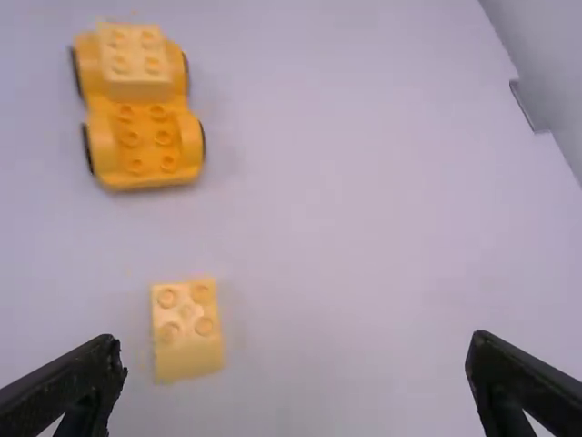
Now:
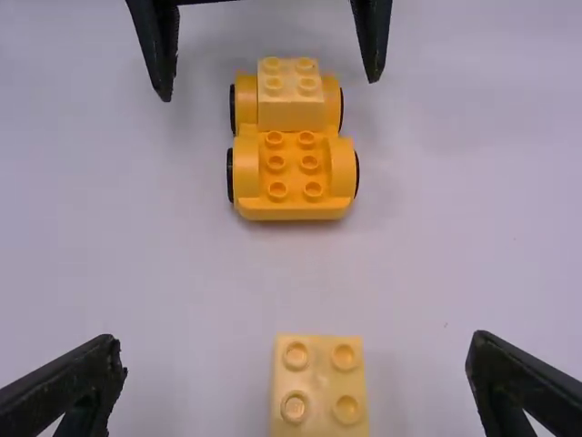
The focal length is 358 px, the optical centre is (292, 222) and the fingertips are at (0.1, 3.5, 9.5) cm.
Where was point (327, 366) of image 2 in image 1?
[190, 301]
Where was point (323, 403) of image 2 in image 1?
[188, 326]
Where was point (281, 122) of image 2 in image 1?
[131, 97]
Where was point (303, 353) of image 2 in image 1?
[172, 295]
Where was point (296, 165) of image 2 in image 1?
[149, 140]
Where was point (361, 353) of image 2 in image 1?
[214, 289]
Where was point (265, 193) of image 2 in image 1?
[125, 169]
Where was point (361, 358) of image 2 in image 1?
[214, 292]
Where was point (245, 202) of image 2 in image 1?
[107, 178]
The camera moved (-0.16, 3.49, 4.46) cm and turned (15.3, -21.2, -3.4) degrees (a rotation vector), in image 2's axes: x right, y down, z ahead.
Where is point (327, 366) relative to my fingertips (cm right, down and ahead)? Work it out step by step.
Match in image 1: (190, 301)
Lens distortion: small
Corrected for the turn = (190, 301) rotated by (-15.3, 21.2, 3.4) degrees = (315, 403)
Shift in y = 403 - 366 = 37 px
Pixels from centre = 403 - 222 = 181 px
Depth = (focal length * move down - pixels from centre * move ahead) / shift = (358 * 3.49 - 181 * 4.46) / 37 = (1249.42 - 807.26) / 37 = 442.16 / 37 = 12.0 cm
Right of the camera = (x - centre x) * depth / focal length = (327 - 292) * 12.0 / 358 = 1.2 cm
Down from the camera = (y - centre y) * depth / focal length = (366 - 222) * 12.0 / 358 = 4.8 cm
From the fingertips = (right, down, depth) - fingertips = (1.2, 4.8, 12.0) - (0.1, 3.5, 9.5) = (1.1, 1.3, 2.5) cm
Between the fingers? no
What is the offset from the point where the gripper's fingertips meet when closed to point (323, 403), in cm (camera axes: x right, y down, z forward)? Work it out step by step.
Match in image 1: (188, 326)
Lens distortion: small
Corrected for the turn = (188, 326) rotated by (-15.3, 21.2, 3.4) degrees = (310, 432)
Shift in y = 432 - 403 = 29 px
Pixels from centre = 432 - 222 = 210 px
Depth = (focal length * move down - pixels from centre * move ahead) / shift = (358 * 3.49 - 210 * 4.46) / 29 = (1249.42 - 936.6) / 29 = 312.82 / 29 = 10.8 cm
Right of the camera = (x - centre x) * depth / focal length = (323 - 292) * 10.8 / 358 = 0.9 cm
Down from the camera = (y - centre y) * depth / focal length = (403 - 222) * 10.8 / 358 = 5.5 cm
From the fingertips = (right, down, depth) - fingertips = (0.9, 5.5, 10.8) - (0.1, 3.5, 9.5) = (0.8, 2.0, 1.3) cm
Between the fingers? no
